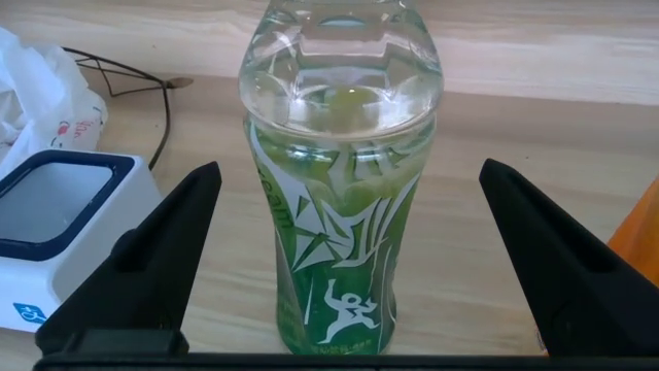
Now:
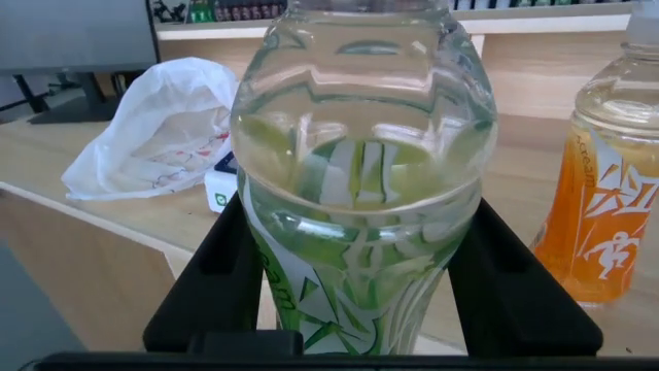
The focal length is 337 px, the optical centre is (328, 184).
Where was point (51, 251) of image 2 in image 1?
out of view
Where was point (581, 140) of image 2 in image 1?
out of view
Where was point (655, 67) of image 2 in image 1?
out of view
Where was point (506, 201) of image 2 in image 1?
[455, 221]
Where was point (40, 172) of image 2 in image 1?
out of view
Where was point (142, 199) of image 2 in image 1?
out of view
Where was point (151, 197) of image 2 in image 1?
out of view
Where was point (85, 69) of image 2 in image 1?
out of view
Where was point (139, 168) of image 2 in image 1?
out of view
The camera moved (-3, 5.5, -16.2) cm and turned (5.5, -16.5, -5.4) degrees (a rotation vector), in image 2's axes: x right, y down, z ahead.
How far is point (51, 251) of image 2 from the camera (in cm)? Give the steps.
Same point in image 1: out of view, so can't triangulate
Estimated depth ~ 105.9 cm
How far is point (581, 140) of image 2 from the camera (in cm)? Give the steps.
Same point in image 1: out of view, so can't triangulate
Estimated depth ~ 21.4 cm
